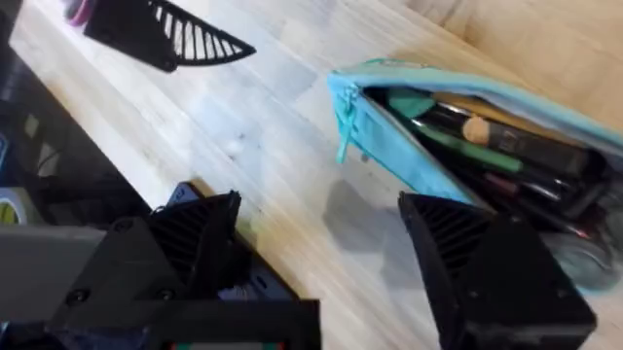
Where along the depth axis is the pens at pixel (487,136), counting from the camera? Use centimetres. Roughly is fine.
Approximately 27 centimetres.
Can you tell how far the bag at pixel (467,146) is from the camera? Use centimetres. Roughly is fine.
Approximately 27 centimetres.
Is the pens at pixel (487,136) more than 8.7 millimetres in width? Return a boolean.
True
